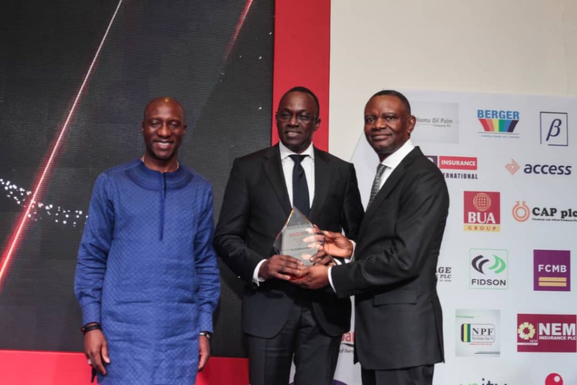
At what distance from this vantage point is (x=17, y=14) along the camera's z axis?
388 centimetres

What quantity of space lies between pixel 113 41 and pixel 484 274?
298 cm

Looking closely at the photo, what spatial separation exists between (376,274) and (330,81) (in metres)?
1.99

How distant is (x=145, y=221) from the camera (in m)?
2.49

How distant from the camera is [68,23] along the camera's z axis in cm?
389

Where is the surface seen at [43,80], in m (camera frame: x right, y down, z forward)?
(-1.64, -0.75, 3.85)

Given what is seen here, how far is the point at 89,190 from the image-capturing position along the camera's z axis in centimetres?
378

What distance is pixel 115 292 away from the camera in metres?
2.41

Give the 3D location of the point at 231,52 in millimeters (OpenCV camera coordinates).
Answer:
(-391, -955, 3930)

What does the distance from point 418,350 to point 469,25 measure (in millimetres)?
2752

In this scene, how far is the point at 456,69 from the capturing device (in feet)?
13.6

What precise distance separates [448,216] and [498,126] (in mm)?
750

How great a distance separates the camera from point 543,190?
4.08m

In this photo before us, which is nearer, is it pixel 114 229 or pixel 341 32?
pixel 114 229

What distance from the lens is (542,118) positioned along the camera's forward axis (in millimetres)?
4137

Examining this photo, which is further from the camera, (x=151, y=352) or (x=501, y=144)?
(x=501, y=144)

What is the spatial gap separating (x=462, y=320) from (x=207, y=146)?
2087 millimetres

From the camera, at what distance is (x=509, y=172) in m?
4.06

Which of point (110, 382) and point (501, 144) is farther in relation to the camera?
point (501, 144)

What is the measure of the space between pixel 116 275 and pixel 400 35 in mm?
2702

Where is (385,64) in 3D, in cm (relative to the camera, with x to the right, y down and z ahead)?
(69, -91, 408)
